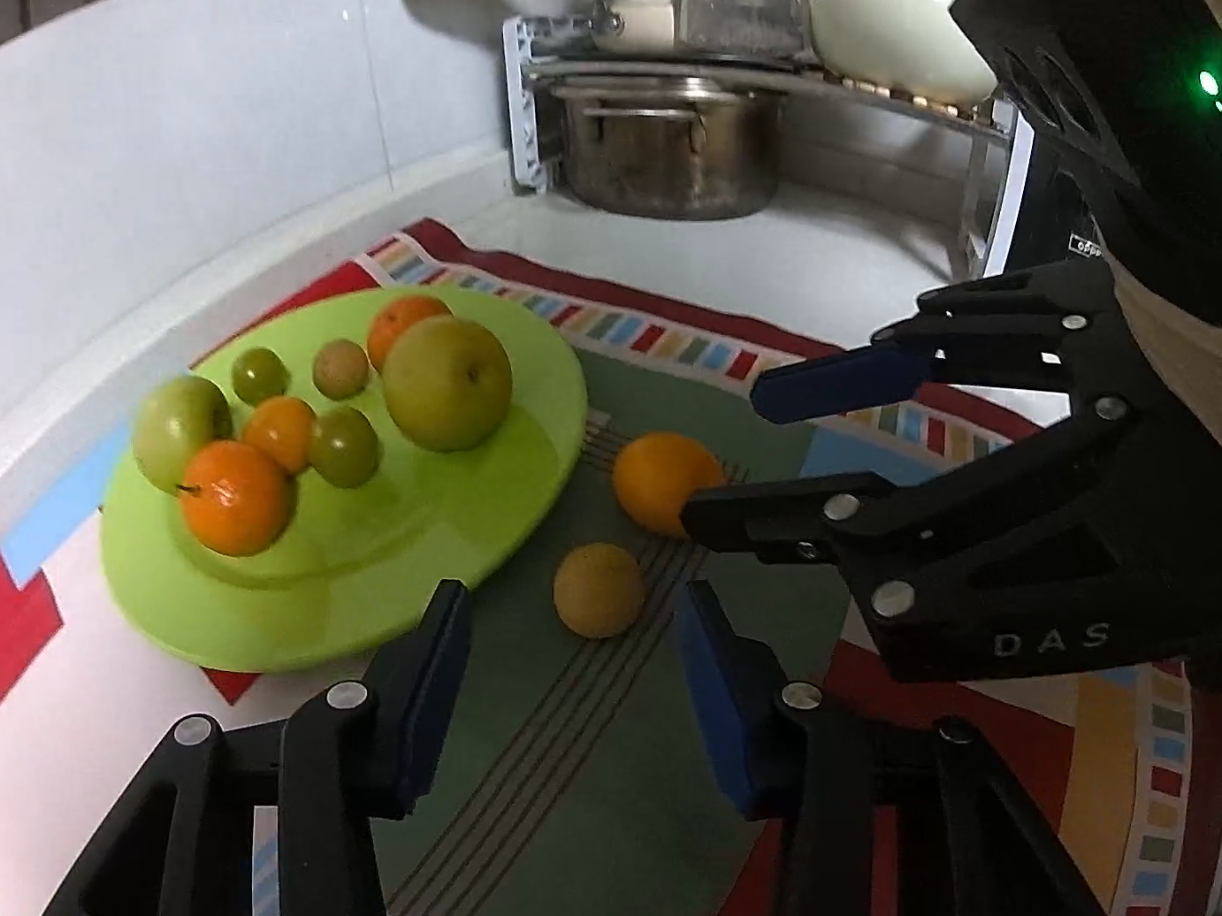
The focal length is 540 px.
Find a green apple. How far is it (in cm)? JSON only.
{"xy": [448, 370], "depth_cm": 18.0}
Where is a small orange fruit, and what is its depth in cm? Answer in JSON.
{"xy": [660, 470], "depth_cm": 16.5}
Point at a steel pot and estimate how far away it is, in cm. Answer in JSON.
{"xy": [650, 147], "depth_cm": 35.1}
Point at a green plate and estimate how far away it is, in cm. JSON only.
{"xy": [355, 566], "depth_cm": 16.4}
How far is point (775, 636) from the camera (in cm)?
14.8
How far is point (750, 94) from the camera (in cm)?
31.6
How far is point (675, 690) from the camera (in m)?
0.139
